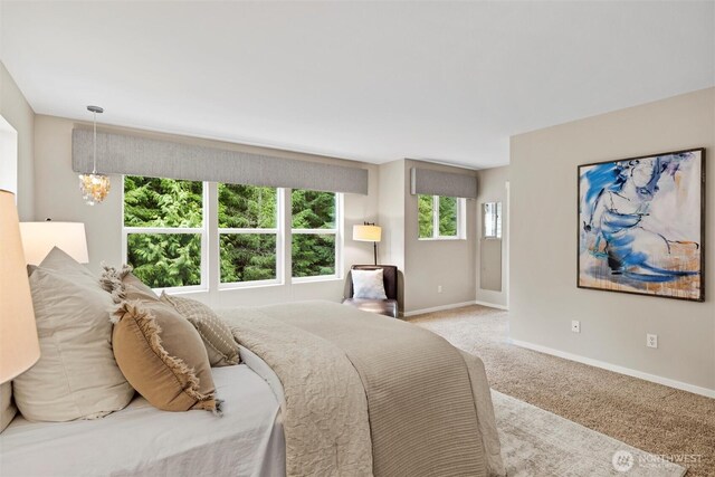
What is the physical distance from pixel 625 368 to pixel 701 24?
9.10 feet

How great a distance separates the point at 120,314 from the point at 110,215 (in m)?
3.20

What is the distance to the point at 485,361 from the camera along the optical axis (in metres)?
3.72

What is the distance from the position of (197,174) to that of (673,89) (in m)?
4.57

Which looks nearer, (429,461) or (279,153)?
(429,461)

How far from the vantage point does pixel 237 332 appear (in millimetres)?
2109

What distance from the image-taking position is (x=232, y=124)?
3.82 meters

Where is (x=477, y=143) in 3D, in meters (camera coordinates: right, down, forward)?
(1.50, -1.19, 4.63)

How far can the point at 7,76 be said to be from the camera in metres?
2.58

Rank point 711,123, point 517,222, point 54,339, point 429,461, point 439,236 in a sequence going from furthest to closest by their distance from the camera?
point 439,236
point 517,222
point 711,123
point 429,461
point 54,339

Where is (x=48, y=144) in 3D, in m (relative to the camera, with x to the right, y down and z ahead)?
(-2.96, -0.90, 3.55)

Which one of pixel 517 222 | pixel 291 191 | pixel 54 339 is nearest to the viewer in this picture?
pixel 54 339

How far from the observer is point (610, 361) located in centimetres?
348

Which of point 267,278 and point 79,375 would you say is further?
point 267,278

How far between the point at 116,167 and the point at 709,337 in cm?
553

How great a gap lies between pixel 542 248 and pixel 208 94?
3.59 metres

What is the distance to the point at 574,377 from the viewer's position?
3.30m

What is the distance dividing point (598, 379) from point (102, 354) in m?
3.67

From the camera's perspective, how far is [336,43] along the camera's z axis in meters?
2.22

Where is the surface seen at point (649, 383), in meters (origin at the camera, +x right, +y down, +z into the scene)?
(2.48, 1.23, 3.15)

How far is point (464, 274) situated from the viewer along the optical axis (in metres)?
6.55

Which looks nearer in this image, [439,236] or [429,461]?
[429,461]

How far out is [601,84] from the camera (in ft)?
9.28
